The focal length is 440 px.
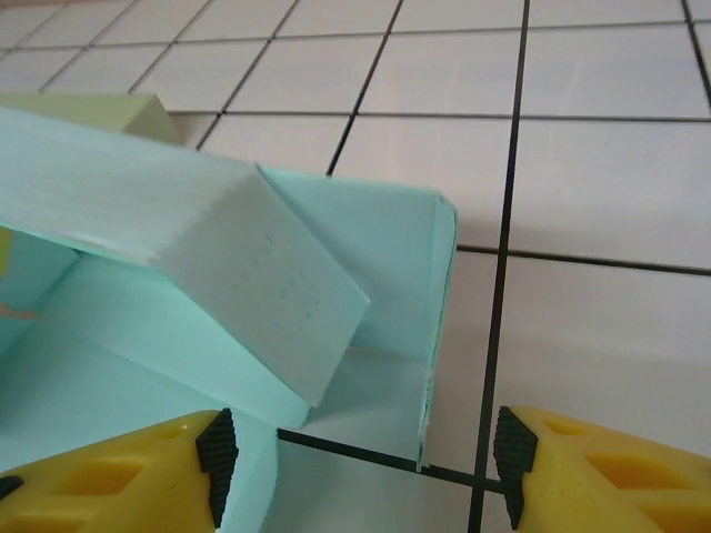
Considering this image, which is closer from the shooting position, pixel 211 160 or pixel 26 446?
pixel 211 160

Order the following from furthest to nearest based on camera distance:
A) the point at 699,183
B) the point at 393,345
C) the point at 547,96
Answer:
the point at 547,96 → the point at 699,183 → the point at 393,345

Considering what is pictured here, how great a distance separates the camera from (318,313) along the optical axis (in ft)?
0.388

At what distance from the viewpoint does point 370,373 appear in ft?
0.590

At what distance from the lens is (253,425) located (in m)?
0.175

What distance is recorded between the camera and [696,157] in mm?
215

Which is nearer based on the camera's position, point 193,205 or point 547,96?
point 193,205

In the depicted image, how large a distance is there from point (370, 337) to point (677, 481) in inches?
4.65

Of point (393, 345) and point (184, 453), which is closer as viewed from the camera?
point (184, 453)

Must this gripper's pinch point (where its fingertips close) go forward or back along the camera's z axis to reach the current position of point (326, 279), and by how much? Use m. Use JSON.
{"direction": "forward", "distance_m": 0.027}

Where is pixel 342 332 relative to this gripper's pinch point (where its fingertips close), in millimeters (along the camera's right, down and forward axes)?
(-6, -17, 34)

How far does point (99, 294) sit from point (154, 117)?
0.118 m

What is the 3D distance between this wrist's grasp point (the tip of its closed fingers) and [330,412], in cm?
8.4

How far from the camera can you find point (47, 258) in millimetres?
215

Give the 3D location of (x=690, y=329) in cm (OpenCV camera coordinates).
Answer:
(12.9, 2.2, 16.7)

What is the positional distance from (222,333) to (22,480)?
138 mm

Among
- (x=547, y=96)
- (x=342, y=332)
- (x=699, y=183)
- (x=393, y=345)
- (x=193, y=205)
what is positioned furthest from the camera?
(x=547, y=96)

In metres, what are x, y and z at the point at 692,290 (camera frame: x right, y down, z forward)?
(0.137, 0.008, 0.176)

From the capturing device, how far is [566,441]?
0.073 meters

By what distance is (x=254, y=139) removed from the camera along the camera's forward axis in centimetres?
28.7

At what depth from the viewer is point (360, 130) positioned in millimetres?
273

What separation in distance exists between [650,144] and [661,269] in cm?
8.0

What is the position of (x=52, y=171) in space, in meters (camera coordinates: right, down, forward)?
(-0.074, -0.024, 0.106)

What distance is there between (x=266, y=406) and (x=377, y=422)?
1.81 inches

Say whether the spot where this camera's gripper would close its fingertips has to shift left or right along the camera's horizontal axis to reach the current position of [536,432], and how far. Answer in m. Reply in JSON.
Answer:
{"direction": "right", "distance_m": 0.029}

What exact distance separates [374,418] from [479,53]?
25.6 cm

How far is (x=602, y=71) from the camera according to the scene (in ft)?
0.873
